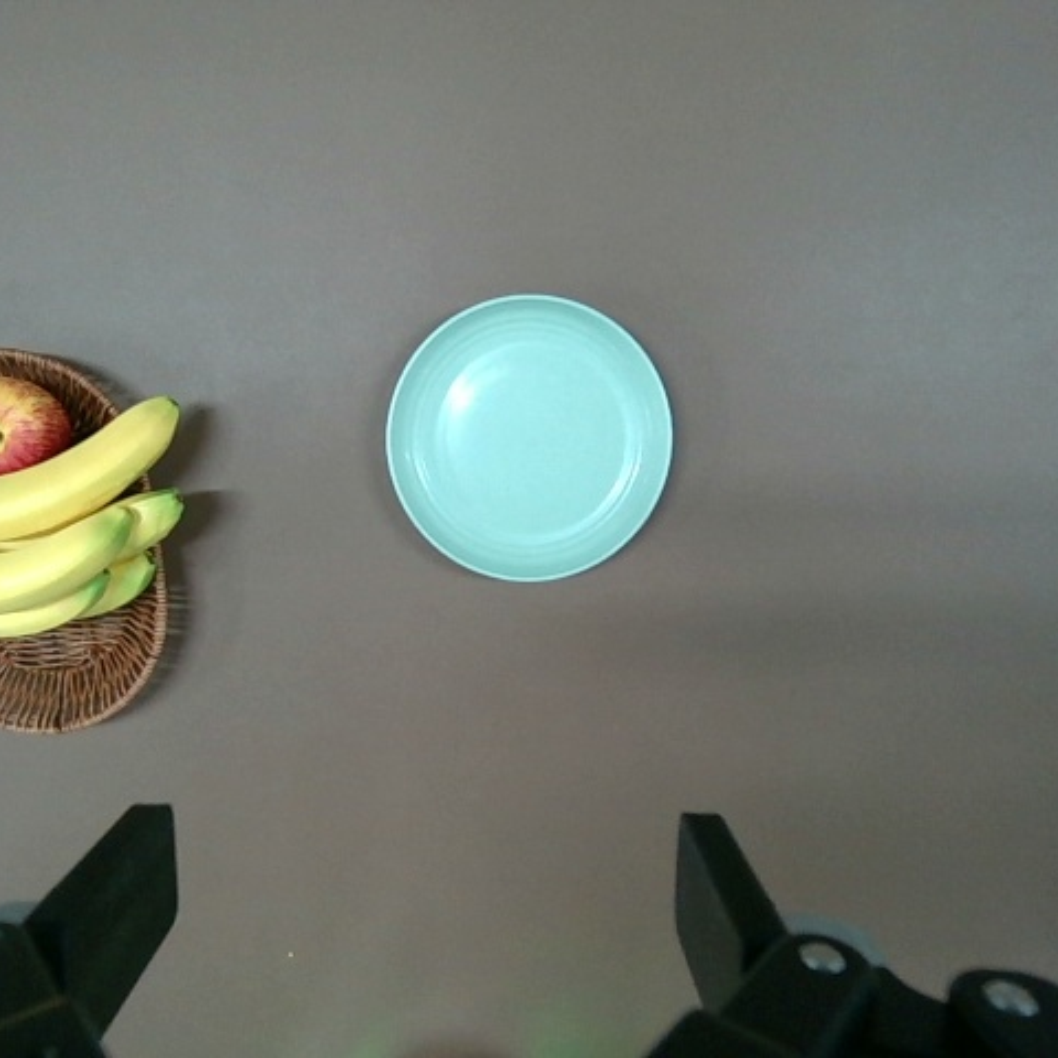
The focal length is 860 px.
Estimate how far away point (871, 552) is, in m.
0.628
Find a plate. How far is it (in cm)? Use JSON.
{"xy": [530, 441], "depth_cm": 61.5}
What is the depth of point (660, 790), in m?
0.661
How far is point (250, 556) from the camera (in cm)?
63.9
